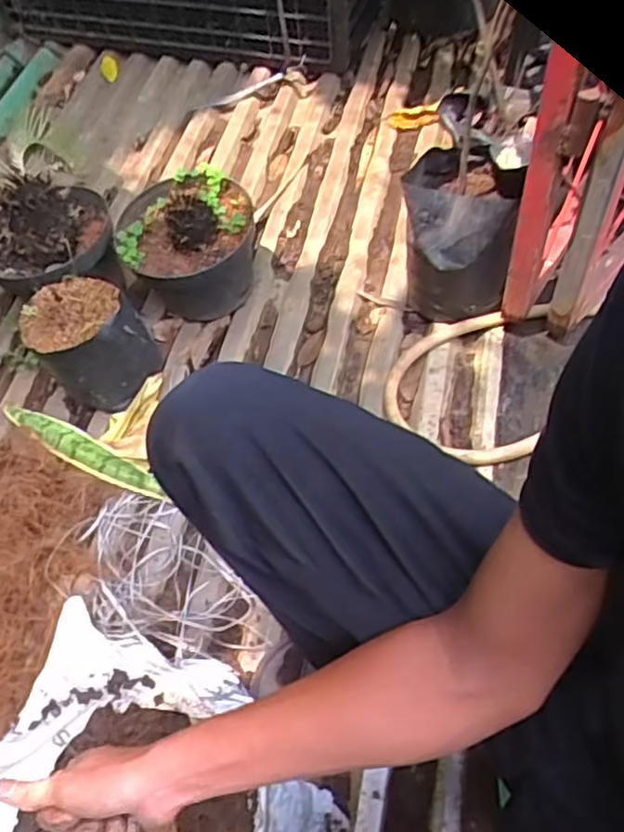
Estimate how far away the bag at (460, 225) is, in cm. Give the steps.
Edge pixels: (456, 148), (466, 319)
Actual size ≈ 25.6 cm
Size in the image = √((466 - 456)² + (319 - 148)²) = 171 px
Focal length ≈ 660 px
Distance from the camera = focal length · actual size / size in the image = 660 · 25.6 / 171 = 98.8 cm
